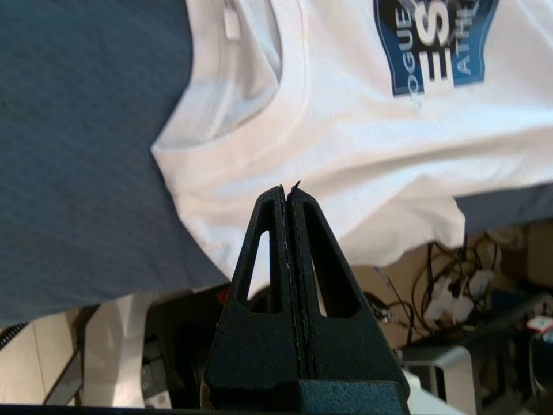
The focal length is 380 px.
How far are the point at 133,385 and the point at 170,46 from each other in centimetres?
54.5

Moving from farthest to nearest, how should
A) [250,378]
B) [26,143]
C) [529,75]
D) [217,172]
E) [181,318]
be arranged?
[181,318]
[529,75]
[217,172]
[26,143]
[250,378]

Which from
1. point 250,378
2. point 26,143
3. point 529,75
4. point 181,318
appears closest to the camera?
point 250,378

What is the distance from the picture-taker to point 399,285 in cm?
126.0

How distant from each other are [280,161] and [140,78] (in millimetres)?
98

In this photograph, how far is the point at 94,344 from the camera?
546 millimetres

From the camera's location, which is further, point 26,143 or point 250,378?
point 26,143

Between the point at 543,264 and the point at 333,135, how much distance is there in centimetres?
156.1

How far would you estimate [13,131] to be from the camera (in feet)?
0.574

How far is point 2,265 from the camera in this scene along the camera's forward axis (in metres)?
0.190

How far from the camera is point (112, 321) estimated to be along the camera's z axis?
0.544 m

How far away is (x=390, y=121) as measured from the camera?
0.973ft

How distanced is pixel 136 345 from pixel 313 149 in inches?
18.35

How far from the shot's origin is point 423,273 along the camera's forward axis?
1.299 m

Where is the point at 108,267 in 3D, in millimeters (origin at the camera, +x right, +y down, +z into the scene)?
(-102, 36, 221)

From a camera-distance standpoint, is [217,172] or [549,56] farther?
[549,56]

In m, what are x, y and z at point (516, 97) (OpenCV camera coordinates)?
(0.245, -0.113, 0.397)

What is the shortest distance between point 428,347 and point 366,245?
190 mm

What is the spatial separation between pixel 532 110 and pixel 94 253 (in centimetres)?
45.5

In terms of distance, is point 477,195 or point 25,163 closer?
point 25,163

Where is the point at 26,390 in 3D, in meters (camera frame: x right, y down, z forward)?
(-0.501, 0.367, 0.706)

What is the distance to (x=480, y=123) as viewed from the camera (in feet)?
1.208

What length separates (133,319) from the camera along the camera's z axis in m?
0.556
